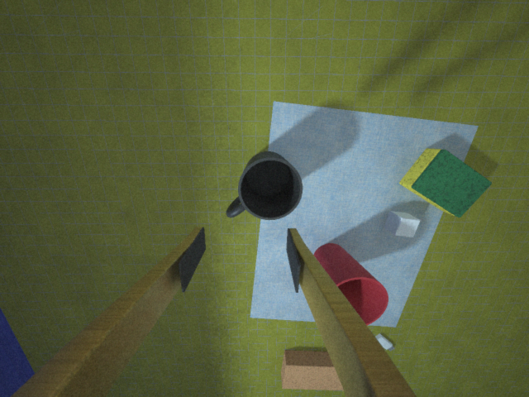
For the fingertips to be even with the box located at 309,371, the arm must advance 14.6 cm.
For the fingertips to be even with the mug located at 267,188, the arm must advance 17.2 cm.
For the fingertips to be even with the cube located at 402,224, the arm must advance 14.5 cm.
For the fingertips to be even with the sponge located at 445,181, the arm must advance 14.3 cm.
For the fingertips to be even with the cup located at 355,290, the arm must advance 12.0 cm.
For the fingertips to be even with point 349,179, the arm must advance 17.6 cm.
